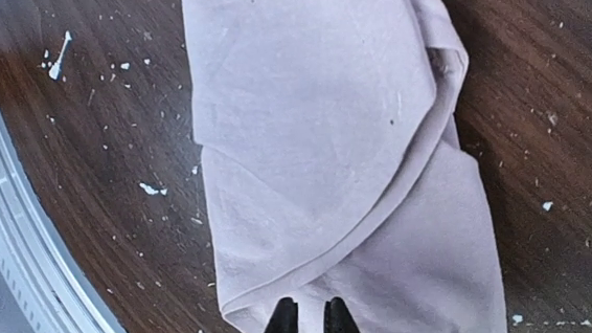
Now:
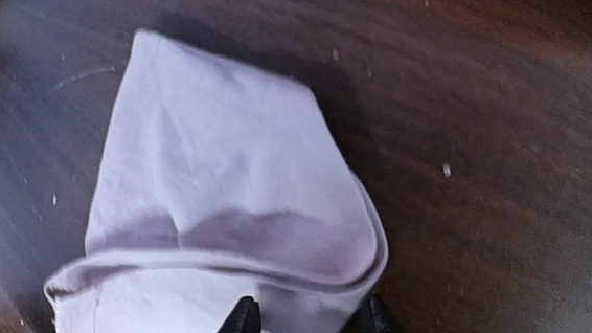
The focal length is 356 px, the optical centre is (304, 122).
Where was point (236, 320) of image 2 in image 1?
on the gripper
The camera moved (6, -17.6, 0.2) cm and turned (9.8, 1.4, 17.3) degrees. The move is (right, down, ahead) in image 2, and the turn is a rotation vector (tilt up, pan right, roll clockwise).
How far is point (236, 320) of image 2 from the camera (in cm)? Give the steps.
Same point in image 1: it moves with the camera, so can't triangulate
Depth ≈ 7.6 cm
